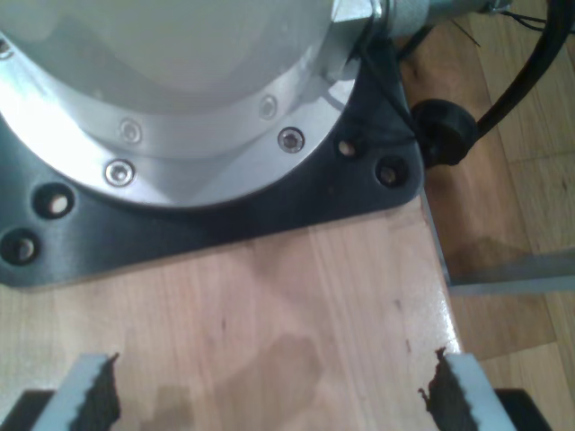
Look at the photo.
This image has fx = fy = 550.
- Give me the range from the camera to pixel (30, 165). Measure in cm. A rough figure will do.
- Pixel (30, 165) sits about 16 cm away.
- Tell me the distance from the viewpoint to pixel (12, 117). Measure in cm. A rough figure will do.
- Pixel (12, 117) sits about 16 cm away.
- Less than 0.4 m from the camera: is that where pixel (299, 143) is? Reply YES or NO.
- YES
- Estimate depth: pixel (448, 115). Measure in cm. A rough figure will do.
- The camera is 19 cm from pixel (448, 115).
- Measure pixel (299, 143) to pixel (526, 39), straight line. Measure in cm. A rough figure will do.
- ~99 cm
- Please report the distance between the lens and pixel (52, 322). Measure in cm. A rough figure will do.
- Roughly 17 cm from the viewpoint.
